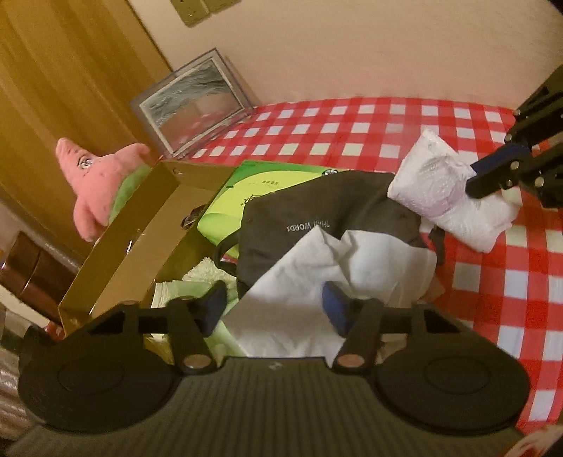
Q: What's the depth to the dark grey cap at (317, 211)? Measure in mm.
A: 187
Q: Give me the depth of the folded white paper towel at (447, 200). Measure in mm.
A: 157
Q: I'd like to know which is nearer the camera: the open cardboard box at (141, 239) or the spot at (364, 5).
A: spot at (364, 5)
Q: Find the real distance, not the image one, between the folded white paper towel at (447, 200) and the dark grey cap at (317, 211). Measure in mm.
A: 97
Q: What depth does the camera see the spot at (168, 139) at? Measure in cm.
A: 50.8
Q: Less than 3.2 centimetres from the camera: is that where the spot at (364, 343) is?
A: no
